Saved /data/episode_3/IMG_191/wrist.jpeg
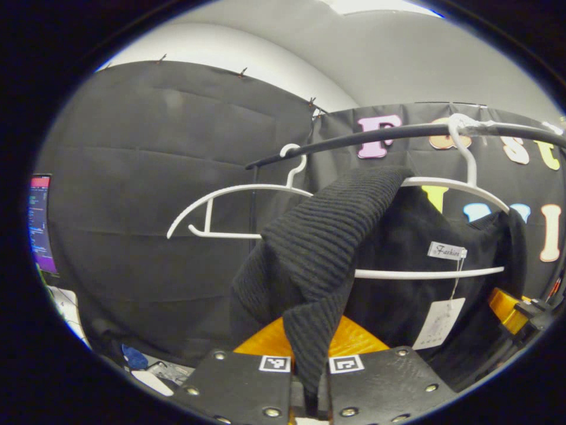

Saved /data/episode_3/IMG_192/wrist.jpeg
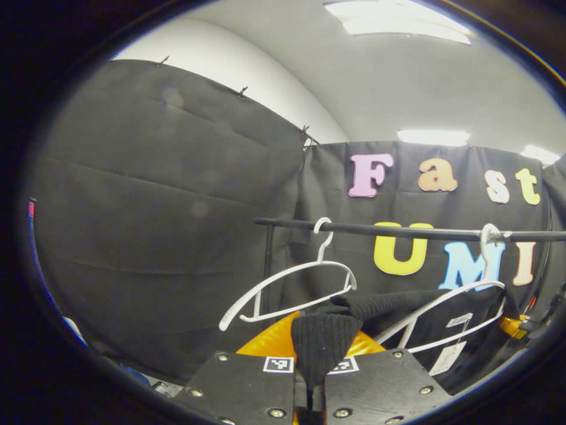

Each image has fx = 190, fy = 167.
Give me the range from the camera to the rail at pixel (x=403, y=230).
251mm

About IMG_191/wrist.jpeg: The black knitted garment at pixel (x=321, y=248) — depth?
82mm

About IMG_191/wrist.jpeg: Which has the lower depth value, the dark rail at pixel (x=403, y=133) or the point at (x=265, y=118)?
the dark rail at pixel (x=403, y=133)

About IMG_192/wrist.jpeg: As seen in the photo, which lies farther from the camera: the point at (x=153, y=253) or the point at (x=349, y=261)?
the point at (x=349, y=261)

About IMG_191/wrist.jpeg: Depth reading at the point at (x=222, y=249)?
909mm

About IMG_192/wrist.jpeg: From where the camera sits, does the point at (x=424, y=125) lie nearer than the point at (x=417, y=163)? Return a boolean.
false

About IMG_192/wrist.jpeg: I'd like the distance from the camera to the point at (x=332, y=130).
2275mm

